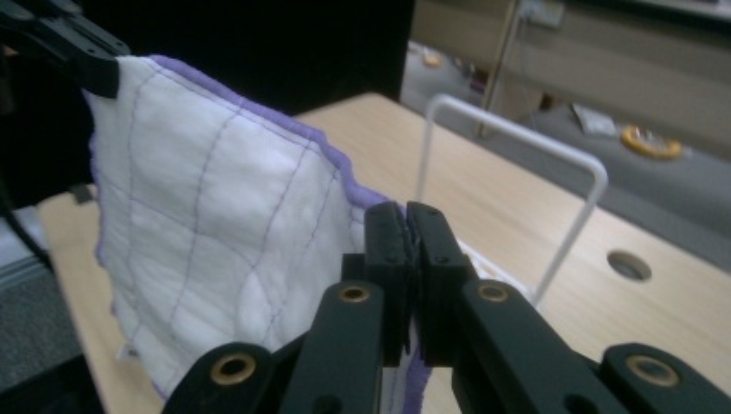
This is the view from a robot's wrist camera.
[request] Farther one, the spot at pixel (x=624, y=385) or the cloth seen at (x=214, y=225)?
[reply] the cloth seen at (x=214, y=225)
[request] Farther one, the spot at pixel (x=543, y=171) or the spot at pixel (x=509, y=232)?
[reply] the spot at pixel (x=543, y=171)
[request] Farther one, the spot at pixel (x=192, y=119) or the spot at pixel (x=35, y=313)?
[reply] the spot at pixel (x=35, y=313)
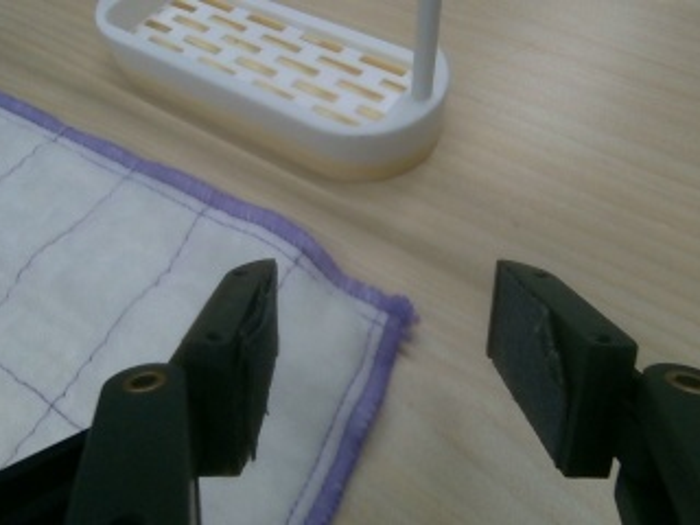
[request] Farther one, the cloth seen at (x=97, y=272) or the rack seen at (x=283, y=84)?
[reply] the rack
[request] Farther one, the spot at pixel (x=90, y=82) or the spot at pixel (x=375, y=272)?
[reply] the spot at pixel (x=90, y=82)
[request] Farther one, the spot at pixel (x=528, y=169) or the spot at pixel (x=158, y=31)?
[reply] the spot at pixel (x=158, y=31)
